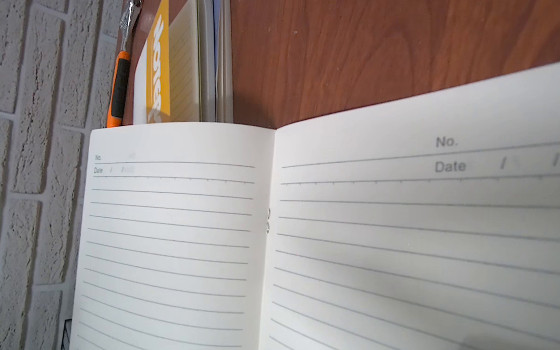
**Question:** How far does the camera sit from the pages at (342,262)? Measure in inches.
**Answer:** approx. 5.0 inches

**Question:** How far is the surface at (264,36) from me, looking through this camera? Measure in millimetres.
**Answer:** approx. 190 millimetres

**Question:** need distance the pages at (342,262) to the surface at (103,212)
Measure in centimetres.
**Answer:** approx. 15.0 centimetres

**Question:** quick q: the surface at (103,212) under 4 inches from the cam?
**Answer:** no

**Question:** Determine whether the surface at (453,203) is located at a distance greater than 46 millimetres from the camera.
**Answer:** yes

